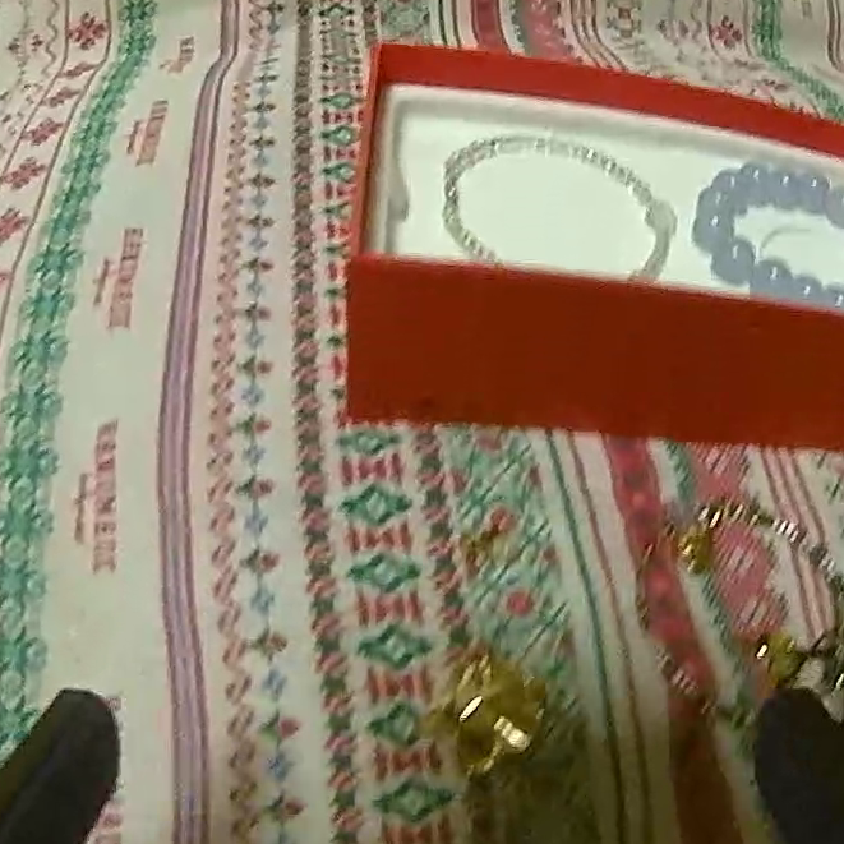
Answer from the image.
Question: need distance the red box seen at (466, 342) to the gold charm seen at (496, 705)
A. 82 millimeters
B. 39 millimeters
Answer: A

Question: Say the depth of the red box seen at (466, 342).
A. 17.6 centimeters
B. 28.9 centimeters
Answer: A

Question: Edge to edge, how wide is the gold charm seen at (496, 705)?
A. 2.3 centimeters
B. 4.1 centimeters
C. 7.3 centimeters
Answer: A

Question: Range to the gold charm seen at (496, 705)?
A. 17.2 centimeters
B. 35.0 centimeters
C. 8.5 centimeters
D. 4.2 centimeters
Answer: A

